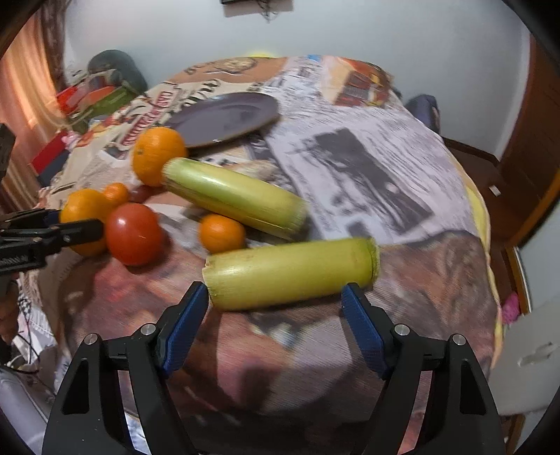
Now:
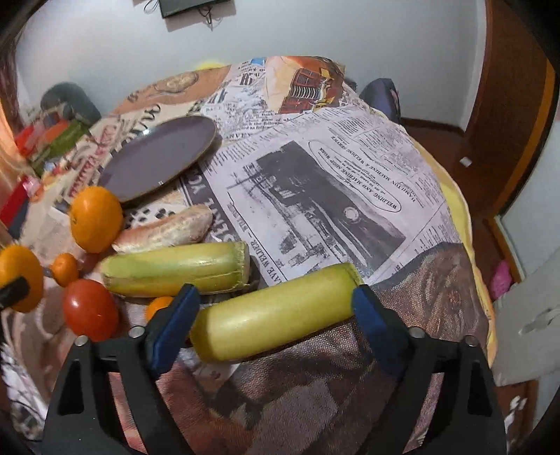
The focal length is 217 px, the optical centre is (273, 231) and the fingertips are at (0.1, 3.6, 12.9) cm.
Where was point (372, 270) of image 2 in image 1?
[406, 230]
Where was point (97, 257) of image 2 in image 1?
[152, 191]
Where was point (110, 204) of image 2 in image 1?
[179, 144]
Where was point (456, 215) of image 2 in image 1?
[477, 216]
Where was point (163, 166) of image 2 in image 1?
[226, 127]
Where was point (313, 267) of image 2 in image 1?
[358, 219]
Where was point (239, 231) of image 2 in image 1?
[298, 184]
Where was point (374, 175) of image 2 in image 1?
[411, 165]
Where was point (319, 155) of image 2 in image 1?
[366, 142]
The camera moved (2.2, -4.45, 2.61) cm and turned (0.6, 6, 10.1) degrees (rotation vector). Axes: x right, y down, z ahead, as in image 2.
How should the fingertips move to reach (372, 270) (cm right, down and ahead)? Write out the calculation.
Match in image 1: (406, 230)
Lens distortion: too large to triangulate
Depth by eye ≈ 14.6 cm
Right of the camera ≈ 7.3 cm
Down from the camera ≈ 2.8 cm
Offset = (right, down, depth) - fingertips = (7.3, 2.8, 14.6) - (0.1, 3.6, 12.9) = (7.2, -0.8, 1.7) cm
Would the fingertips close on that exact spot? no
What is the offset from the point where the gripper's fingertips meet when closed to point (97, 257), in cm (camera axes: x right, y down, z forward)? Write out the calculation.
Match in image 1: (152, 191)
Lens distortion: too large to triangulate
Depth by eye ≈ 17.1 cm
Right of the camera ≈ -18.5 cm
Down from the camera ≈ 2.7 cm
Offset = (right, down, depth) - fingertips = (-18.5, 2.7, 17.1) - (0.1, 3.6, 12.9) = (-18.6, -0.9, 4.2) cm
Would the fingertips close on that exact spot? no
